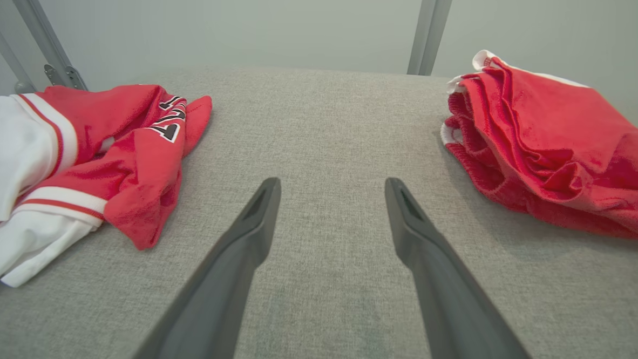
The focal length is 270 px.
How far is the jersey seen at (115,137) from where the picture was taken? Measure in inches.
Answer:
8.7 inches
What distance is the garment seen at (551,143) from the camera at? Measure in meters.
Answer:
0.168 meters
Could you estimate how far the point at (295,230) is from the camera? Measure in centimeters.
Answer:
17.6 centimeters
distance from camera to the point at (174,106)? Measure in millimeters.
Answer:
261 millimeters
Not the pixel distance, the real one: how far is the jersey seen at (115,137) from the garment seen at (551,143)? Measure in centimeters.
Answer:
33.2 centimeters
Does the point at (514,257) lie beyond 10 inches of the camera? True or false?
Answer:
False
